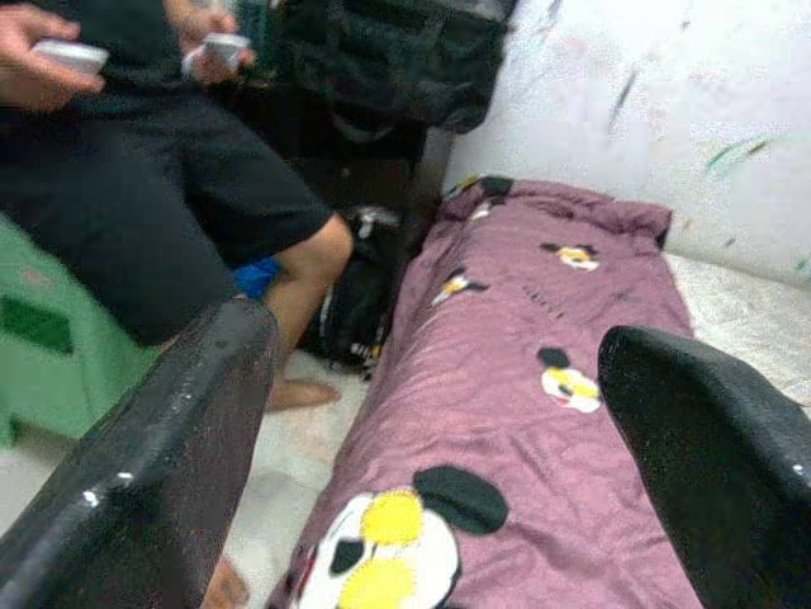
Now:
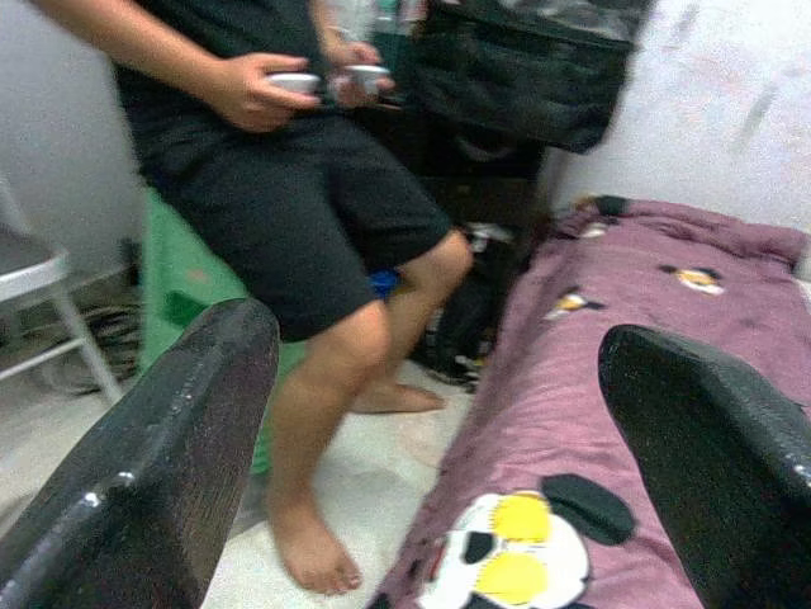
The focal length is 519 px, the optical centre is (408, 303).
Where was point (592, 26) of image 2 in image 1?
[465, 2]
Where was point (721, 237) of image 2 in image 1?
[597, 215]
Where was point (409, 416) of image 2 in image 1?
[301, 412]
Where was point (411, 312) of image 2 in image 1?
[292, 303]
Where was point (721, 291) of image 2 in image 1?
[597, 266]
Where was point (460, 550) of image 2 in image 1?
[329, 561]
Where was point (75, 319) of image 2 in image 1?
out of view
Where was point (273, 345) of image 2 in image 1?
on the gripper
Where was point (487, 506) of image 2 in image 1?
[357, 510]
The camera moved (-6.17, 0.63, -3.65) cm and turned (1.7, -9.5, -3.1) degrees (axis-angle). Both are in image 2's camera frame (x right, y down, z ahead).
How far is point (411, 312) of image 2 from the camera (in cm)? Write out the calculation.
Match in image 1: (292, 303)
Lens distortion: small
Without the rotation = (292, 303) rotated by (-1.7, 9.5, 3.1) degrees = (380, 314)
Shift in x = 380 - 411 = -31 px
Pixels from centre = 380 - 408 = -28 px
Depth = (focal length * move right - pixels from centre * move ahead) / shift = (519 * (-6.17) - (-28) * (-3.65)) / (-31) = (-3202.23 - 102.2) / (-31) = -3304.43 / (-31) = 106.6 cm
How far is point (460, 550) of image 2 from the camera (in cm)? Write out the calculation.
Match in image 1: (329, 561)
Lens distortion: small
Without the rotation = (329, 561) rotated by (-1.7, 9.5, 3.1) degrees = (401, 574)
Shift in x = 401 - 460 = -59 px
Pixels from centre = 401 - 408 = -7 px
Depth = (focal length * move right - pixels from centre * move ahead) / shift = (519 * (-6.17) - (-7) * (-3.65)) / (-59) = (-3202.23 - 25.55) / (-59) = -3227.78 / (-59) = 54.7 cm
